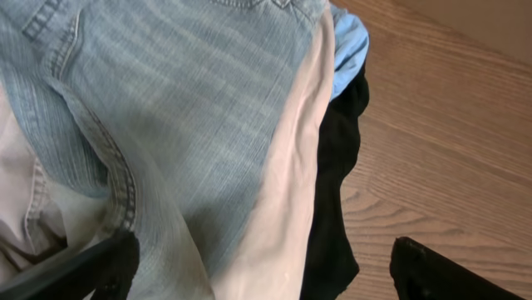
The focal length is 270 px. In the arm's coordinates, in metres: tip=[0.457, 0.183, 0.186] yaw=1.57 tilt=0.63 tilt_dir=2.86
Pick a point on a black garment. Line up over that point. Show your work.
Black garment: at (331, 267)
Where the gripper would land: (234, 213)
Offset right in the image ~ 0.103 m
Offset up in the image ~ -0.057 m
Image right, in the arm's axes = (cos(yaw), sin(yaw)) = (cos(1.57), sin(1.57)) = (0.001, 1.000)
Image up, in the arm's axes = (-sin(yaw), cos(yaw)) = (-1.000, 0.001)
Move = offset right * image right + offset up * image up = 0.103 * (0.001, 1.000) + (-0.057) * (-1.000, 0.001) = (0.057, 0.103) m
Target = tip + move = (0.457, 0.183) + (0.057, 0.103) = (0.514, 0.286) m
Length of the move = sqrt(0.057**2 + 0.103**2) = 0.118 m
Already lined up (within 0.02 m)? 0.118 >= 0.02, so no
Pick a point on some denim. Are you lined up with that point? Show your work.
Denim: at (146, 82)
Where the gripper would land: (234, 213)
Offset right in the image ~ -0.075 m
Offset up in the image ~ 0.107 m
Image right, in the arm's axes = (cos(yaw), sin(yaw)) = (cos(1.57), sin(1.57)) = (0.001, 1.000)
Image up, in the arm's axes = (-sin(yaw), cos(yaw)) = (-1.000, 0.001)
Move = offset right * image right + offset up * image up = -0.075 * (0.001, 1.000) + 0.107 * (-1.000, 0.001) = (-0.107, -0.075) m
Target = tip + move = (0.457, 0.183) + (-0.107, -0.075) = (0.350, 0.108) m
Length of the move = sqrt((-0.107)**2 + (-0.075)**2) = 0.131 m
Lined up (within 0.02 m)? 0.131 >= 0.02, so no
